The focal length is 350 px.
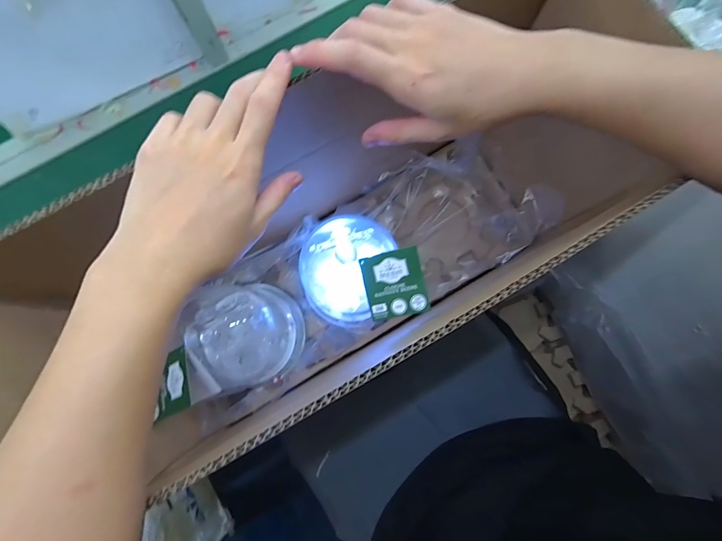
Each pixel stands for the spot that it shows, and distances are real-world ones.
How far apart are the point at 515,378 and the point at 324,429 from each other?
320 millimetres

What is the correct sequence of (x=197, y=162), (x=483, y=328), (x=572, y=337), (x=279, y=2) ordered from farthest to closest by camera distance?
1. (x=572, y=337)
2. (x=279, y=2)
3. (x=483, y=328)
4. (x=197, y=162)

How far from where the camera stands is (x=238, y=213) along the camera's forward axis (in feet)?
0.72

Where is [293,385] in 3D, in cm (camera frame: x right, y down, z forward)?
(-9.8, 16.7, 50.5)

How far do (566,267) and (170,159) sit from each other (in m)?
0.78

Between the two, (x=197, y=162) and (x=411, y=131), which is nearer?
(x=197, y=162)

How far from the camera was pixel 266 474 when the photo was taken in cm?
114.0

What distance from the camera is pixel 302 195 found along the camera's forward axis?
1.648 feet

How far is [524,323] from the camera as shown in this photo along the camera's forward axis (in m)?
0.84

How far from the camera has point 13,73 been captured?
1.894 feet

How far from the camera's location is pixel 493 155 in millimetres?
522

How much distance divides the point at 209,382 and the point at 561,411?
473mm

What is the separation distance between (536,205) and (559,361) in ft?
1.68

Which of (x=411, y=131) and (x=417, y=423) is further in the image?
(x=417, y=423)

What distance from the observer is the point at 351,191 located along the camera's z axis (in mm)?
524

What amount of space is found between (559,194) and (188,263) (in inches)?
17.30

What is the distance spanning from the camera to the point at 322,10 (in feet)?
2.42

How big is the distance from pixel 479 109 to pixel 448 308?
338 mm

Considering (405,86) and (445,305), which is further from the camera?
(445,305)

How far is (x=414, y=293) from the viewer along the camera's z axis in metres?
0.37

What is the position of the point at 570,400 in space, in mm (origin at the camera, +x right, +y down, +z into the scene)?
(498, 308, 825)

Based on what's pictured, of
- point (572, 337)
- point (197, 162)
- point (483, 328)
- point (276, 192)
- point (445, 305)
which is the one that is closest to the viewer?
point (197, 162)

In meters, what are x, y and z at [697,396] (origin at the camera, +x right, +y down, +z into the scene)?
(0.597, 0.224, 0.616)
